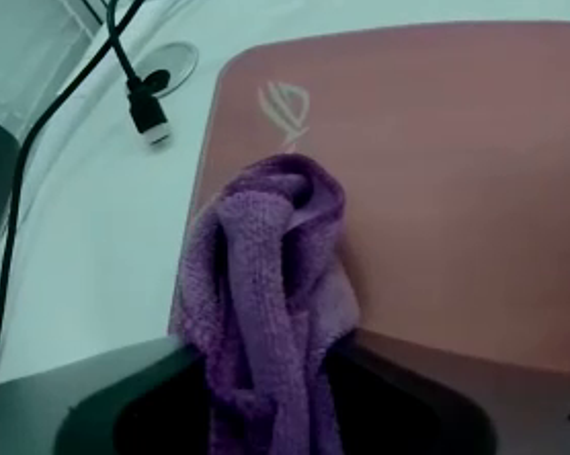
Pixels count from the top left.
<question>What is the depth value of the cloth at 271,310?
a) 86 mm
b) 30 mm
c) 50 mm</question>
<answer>a) 86 mm</answer>
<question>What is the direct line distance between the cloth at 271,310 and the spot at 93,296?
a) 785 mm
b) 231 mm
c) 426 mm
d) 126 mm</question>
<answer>d) 126 mm</answer>
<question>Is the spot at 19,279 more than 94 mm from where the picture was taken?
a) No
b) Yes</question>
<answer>b) Yes</answer>
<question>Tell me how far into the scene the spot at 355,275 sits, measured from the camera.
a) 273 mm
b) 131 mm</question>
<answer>b) 131 mm</answer>
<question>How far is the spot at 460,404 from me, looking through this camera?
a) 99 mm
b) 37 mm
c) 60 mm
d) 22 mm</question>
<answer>c) 60 mm</answer>
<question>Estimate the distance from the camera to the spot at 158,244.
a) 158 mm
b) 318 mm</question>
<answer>a) 158 mm</answer>
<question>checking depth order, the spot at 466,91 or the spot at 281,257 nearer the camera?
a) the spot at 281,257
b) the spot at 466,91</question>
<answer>a) the spot at 281,257</answer>
